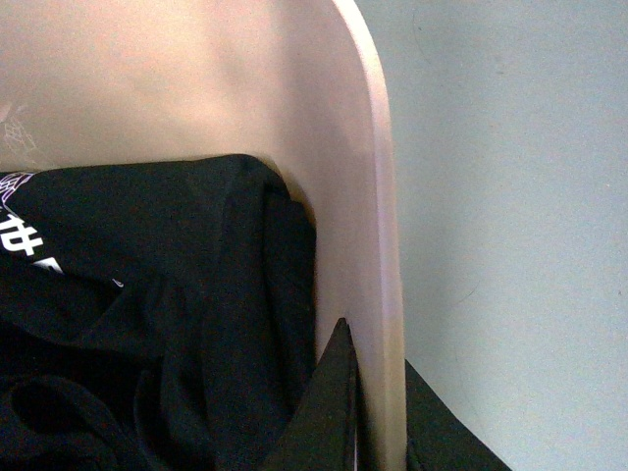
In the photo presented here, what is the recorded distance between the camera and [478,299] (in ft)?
1.047

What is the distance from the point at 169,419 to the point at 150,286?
2.77 inches

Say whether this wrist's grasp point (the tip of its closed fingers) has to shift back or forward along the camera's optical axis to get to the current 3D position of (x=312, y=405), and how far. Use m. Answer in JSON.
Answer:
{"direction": "back", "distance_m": 0.032}

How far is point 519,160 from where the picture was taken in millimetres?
337

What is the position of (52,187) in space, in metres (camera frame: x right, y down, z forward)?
(-0.139, -0.028, 0.206)

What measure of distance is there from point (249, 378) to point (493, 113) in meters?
0.312

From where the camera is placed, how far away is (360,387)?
0.263 feet

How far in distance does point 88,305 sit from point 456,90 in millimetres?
327

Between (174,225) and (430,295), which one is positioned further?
(430,295)

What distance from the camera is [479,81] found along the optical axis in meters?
0.343

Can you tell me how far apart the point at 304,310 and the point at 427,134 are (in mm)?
230

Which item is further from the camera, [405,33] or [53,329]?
[405,33]

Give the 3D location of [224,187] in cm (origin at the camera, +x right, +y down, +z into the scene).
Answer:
(-4.4, -2.6, 19.0)

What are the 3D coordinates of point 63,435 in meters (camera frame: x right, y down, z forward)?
(-0.128, 0.099, 0.197)

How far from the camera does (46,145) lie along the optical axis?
209mm

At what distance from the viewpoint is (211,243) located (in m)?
0.196

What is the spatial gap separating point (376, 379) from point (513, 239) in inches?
11.76

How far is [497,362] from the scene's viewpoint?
0.312 m

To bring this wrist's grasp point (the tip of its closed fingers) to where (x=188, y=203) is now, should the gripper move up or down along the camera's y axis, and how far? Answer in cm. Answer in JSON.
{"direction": "up", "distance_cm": 4.1}

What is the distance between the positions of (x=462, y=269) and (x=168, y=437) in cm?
24.7

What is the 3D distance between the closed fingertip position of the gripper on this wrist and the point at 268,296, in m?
0.075

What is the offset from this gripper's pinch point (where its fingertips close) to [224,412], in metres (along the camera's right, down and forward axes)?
(-0.042, 0.042, 0.046)

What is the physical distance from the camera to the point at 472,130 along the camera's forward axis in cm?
33.8

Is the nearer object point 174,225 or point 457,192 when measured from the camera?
point 174,225

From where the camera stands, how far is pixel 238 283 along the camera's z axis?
0.167 meters
